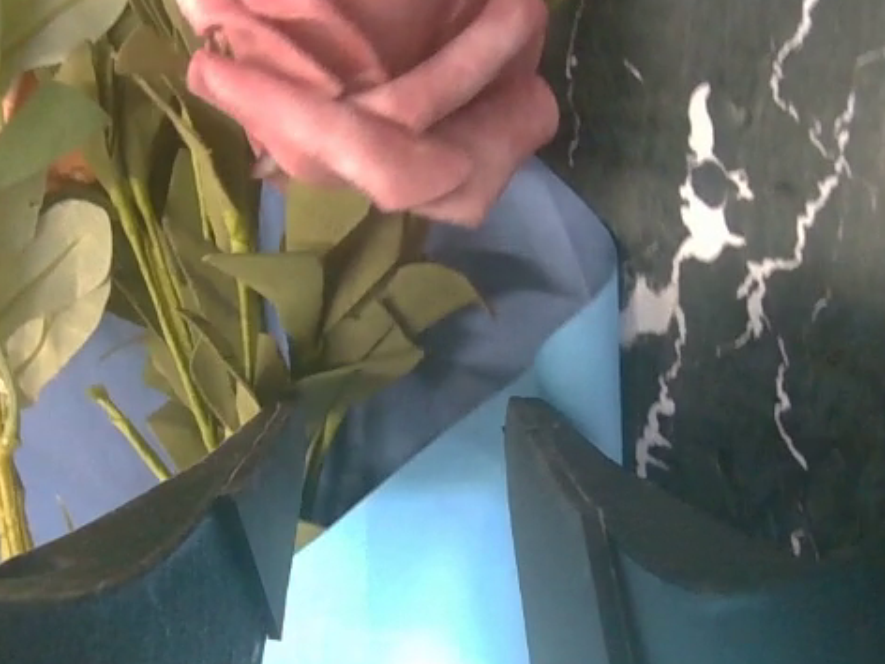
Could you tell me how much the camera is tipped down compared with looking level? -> 49°
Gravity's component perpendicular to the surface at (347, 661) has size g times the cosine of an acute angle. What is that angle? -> 4°
